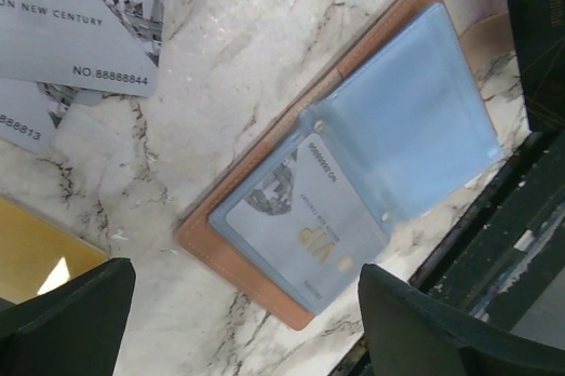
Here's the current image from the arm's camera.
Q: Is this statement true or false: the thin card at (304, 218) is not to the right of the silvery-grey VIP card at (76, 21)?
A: false
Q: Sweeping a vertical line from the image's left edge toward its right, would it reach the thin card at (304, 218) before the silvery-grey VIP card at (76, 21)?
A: no
